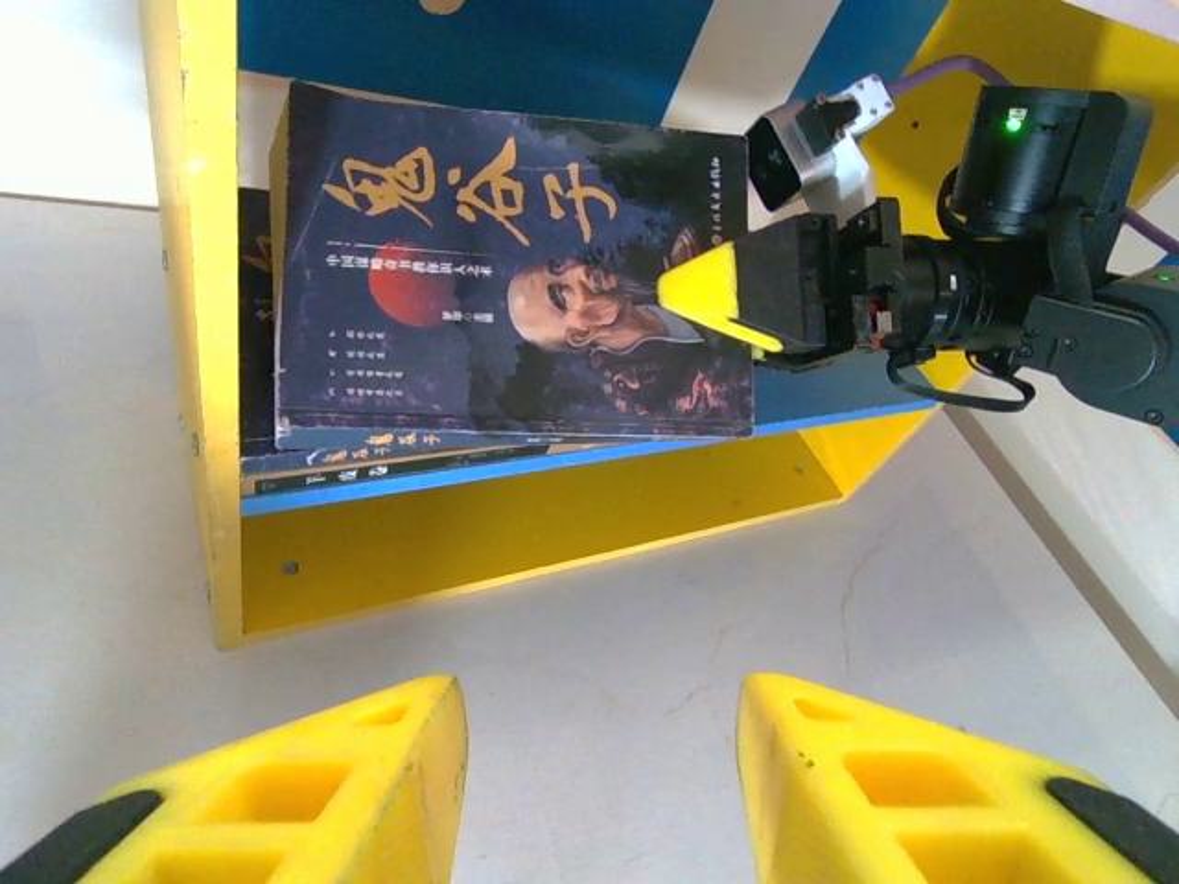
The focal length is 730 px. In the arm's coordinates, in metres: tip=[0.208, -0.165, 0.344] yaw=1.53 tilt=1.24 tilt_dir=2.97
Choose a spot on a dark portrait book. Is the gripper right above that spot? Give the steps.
Dark portrait book: at (472, 258)
Going straight down, the gripper lands: below the picture
Gap right in the picture: about -0.022 m
Gap up in the picture: about 0.231 m
Picture right, in the arm's axes = (cos(yaw), sin(yaw)) = (cos(1.53), sin(1.53)) = (0.041, 0.999)
Picture up, in the arm's axes = (-sin(yaw), cos(yaw)) = (-0.999, 0.041)
Move = gap right * picture right + gap up * picture up = -0.022 * (0.041, 0.999) + 0.231 * (-0.999, 0.041) = (-0.232, -0.013) m
New position = tip + move = (0.208, -0.165) + (-0.232, -0.013) = (-0.024, -0.178) m
Length of the move = sqrt((-0.232)^2 + (-0.013)^2) = 0.232 m
Lined up (within 0.02 m)? 0.232 >= 0.02, so no
